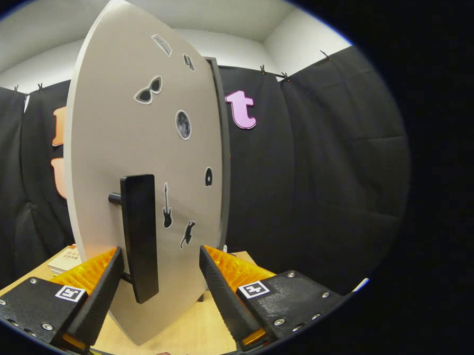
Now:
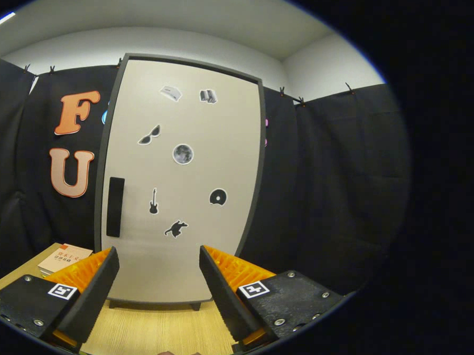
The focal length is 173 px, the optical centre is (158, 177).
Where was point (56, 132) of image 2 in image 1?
[53, 143]
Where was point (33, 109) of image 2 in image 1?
[30, 125]
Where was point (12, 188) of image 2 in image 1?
[22, 201]
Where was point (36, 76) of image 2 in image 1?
[27, 95]
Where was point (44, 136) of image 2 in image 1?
[44, 149]
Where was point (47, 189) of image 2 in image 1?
[54, 197]
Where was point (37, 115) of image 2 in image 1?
[35, 130]
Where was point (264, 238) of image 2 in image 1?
[286, 223]
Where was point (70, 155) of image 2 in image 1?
hidden
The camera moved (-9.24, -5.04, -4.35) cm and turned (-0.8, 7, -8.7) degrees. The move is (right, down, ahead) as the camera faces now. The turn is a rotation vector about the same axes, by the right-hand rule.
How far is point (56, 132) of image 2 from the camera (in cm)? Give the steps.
In image 1: (53, 143)
Lens distortion: too large to triangulate
Depth by eye ≈ 85.3 cm
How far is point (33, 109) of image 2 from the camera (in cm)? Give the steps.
In image 1: (30, 125)
Lens distortion: too large to triangulate
Depth by eye ≈ 82.6 cm
